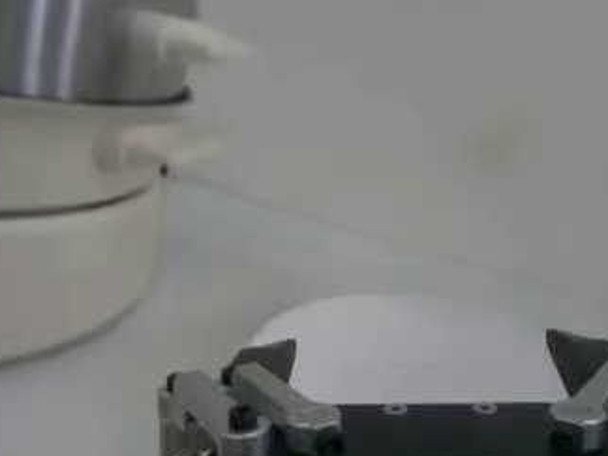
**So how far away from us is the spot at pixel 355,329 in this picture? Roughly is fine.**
Measured from the camera, the spot at pixel 355,329 is 18 inches away.

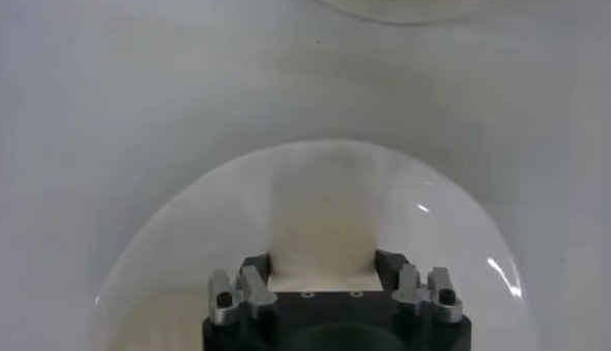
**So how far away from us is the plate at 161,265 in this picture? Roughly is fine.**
Measured from the camera, the plate at 161,265 is 9 inches away.

